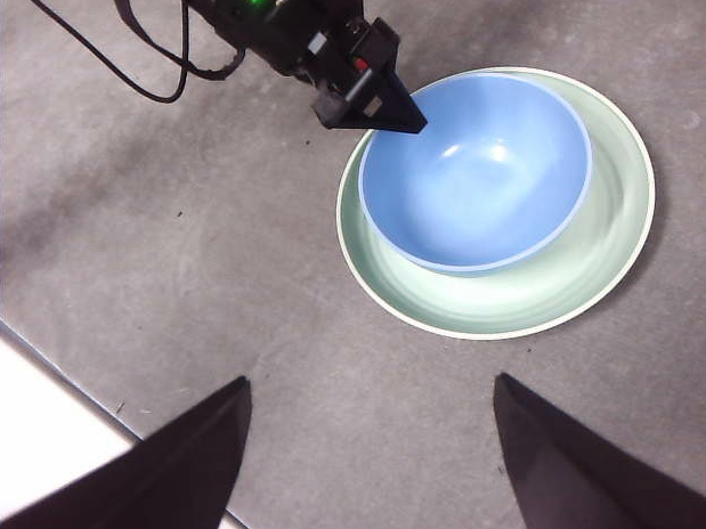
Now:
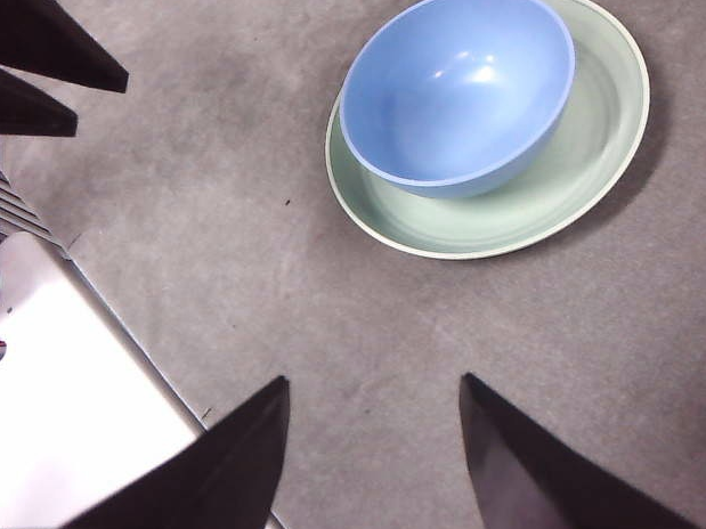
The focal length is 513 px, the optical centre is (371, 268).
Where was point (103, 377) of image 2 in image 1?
[15, 396]
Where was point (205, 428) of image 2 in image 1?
[121, 421]
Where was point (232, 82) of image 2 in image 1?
[118, 117]
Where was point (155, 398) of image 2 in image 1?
[69, 404]
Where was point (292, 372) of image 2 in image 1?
[197, 357]
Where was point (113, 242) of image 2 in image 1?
[13, 272]
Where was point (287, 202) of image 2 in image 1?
[180, 214]
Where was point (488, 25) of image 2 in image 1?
hidden
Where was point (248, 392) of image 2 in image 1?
[158, 382]
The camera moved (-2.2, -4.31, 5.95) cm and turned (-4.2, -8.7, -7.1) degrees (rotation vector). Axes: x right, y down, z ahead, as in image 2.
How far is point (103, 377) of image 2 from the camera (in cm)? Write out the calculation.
Same point in image 1: (15, 396)
Lens distortion: small
Corrected for the turn = (15, 396) rotated by (4.2, 8.7, 7.1) degrees = (114, 312)
Shift in y = 312 - 377 = -65 px
Pixels from centre = 312 - 268 = 44 px
Depth = (focal length * move down - pixels from centre * move ahead) / shift = (513 * (-4.31) - 44 * 5.95) / (-65) = (-2211.03 - 261.8) / (-65) = -2472.83 / (-65) = 38.0 cm
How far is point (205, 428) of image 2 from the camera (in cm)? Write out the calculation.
Same point in image 1: (121, 421)
Lens distortion: small
Corrected for the turn = (121, 421) rotated by (4.2, 8.7, 7.1) degrees = (201, 348)
Shift in y = 348 - 428 = -80 px
Pixels from centre = 348 - 268 = 80 px
Depth = (focal length * move down - pixels from centre * move ahead) / shift = (513 * (-4.31) - 80 * 5.95) / (-80) = (-2211.03 - 476) / (-80) = -2687.03 / (-80) = 33.6 cm
